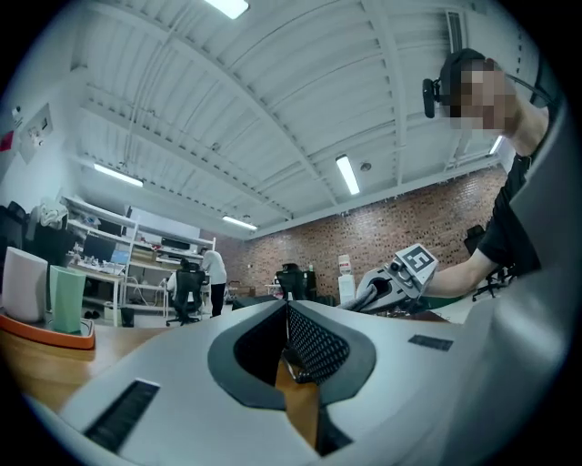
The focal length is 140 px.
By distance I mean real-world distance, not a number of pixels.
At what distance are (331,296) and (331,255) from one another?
1.064 meters

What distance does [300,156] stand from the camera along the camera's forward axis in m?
2.129

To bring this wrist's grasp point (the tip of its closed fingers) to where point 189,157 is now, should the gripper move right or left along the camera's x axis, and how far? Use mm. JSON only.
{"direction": "left", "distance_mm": 1684}

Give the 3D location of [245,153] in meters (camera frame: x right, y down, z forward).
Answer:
(-0.756, -1.349, 2.096)

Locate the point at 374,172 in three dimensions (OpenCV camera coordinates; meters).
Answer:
(1.937, -1.385, 2.740)

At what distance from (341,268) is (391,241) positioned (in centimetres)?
141.2

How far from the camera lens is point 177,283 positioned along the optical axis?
167.8 centimetres

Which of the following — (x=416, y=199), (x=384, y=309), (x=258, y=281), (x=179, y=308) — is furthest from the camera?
(x=258, y=281)

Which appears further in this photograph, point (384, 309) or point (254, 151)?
point (254, 151)

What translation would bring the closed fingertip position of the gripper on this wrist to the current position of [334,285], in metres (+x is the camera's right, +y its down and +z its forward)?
(1.122, 1.317, 3.210)

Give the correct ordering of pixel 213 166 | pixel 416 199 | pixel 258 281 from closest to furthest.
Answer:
pixel 213 166, pixel 416 199, pixel 258 281

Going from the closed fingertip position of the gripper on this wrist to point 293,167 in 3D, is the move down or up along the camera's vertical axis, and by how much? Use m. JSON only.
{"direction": "up", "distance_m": 1.315}

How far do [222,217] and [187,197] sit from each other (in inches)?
45.14

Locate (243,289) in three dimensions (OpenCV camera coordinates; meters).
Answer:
(-1.516, 1.858, 4.104)

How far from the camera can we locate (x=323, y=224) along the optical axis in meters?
3.897

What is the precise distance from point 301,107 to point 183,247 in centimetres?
375.6

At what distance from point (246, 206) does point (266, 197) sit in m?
0.662

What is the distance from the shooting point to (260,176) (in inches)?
105.74

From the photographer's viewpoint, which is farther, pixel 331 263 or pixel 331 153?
pixel 331 263

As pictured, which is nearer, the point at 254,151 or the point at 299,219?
the point at 254,151

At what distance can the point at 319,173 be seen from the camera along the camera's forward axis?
2734mm

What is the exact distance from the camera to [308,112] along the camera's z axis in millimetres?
1530

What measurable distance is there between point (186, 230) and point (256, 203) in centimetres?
273.0

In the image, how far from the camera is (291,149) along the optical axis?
1.984 meters

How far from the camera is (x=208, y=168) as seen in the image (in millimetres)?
2137

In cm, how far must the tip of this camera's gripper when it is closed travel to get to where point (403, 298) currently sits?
23.8

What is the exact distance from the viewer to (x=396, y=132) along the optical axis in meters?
1.722
